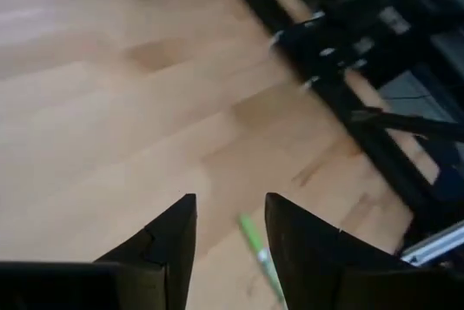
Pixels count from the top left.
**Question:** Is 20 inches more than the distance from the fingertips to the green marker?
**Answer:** yes

